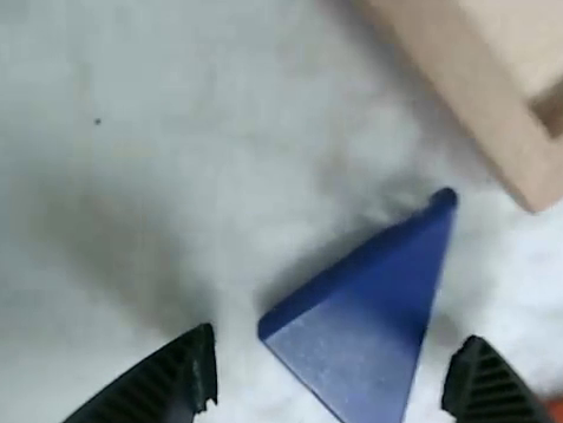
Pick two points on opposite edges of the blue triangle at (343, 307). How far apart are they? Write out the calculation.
Real size ~ 3.3 cm
Edges: (291, 293), (426, 329)
Apparent size = sqrt((426 - 291)**2 + (329 - 293)**2) = 140 px
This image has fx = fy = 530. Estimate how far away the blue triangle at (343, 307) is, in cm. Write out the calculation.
Depth = focal length * real size / apparent size = 530 * 3.3 / 140 = 12.5 cm
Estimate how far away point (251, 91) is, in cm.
11.2
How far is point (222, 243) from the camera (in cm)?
12.5
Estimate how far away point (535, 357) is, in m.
0.137
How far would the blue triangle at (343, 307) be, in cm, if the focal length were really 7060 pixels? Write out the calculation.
Depth = focal length * real size / apparent size = 7060 * 3.3 / 140 = 166.4 cm
